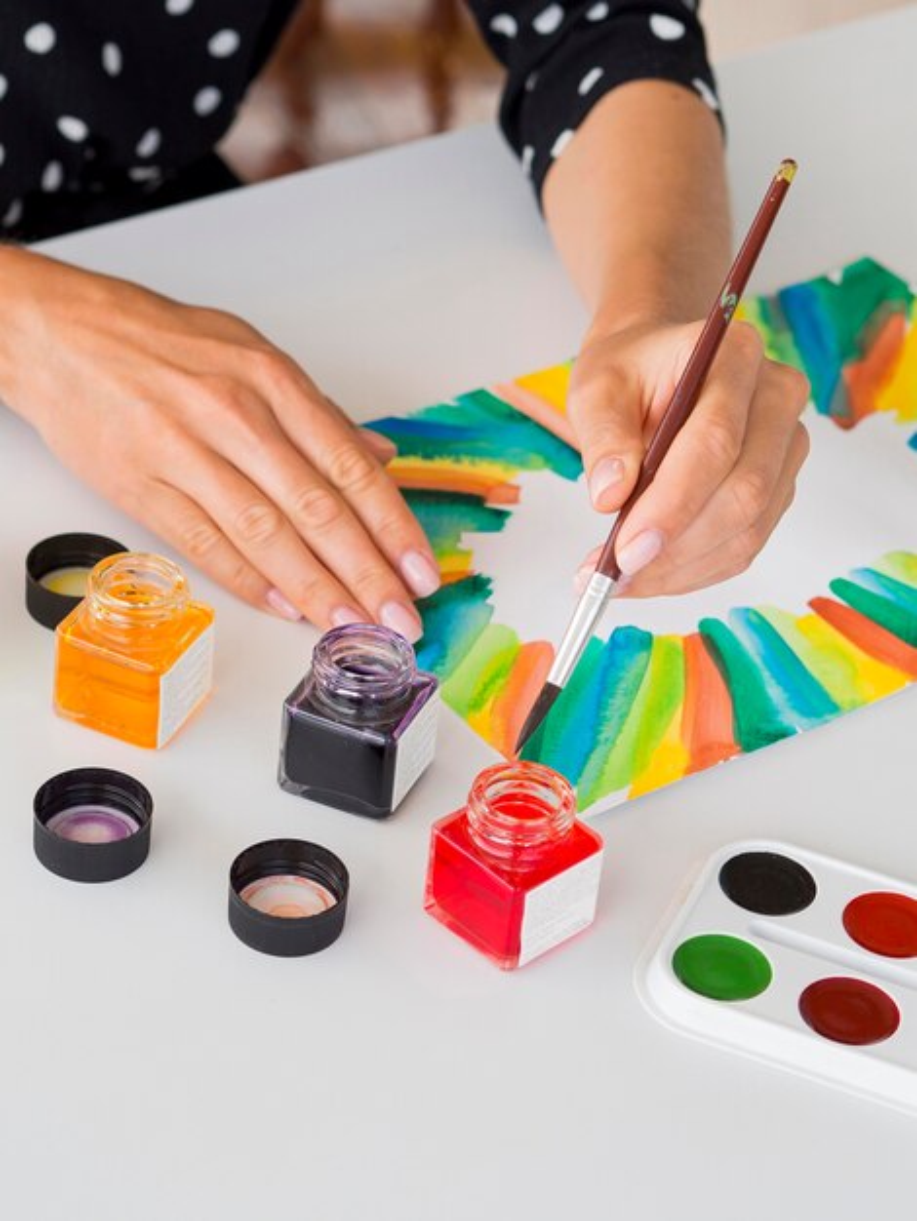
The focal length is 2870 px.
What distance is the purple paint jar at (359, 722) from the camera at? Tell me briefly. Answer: Roughly 33.5 inches.
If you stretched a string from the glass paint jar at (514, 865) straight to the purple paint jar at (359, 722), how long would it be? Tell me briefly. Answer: Close to 2.7 inches.
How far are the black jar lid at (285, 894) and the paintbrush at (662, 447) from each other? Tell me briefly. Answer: They're about 7.4 inches apart.
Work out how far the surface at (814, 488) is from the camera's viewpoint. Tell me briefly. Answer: 40.4 inches.
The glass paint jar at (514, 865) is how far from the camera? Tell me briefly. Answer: 32.1 inches.
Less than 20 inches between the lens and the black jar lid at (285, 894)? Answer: No.
